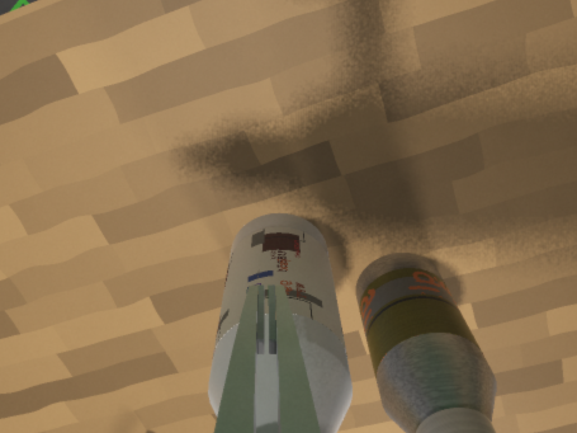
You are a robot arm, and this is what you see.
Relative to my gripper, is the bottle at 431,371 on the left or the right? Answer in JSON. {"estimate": "right"}
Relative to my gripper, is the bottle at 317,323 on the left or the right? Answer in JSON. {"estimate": "right"}
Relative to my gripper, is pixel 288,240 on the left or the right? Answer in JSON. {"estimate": "right"}
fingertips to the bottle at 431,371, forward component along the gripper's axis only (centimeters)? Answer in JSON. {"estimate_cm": 3}
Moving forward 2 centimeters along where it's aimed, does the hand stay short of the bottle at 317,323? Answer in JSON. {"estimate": true}
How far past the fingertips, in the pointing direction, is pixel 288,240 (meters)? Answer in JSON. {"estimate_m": 0.09}
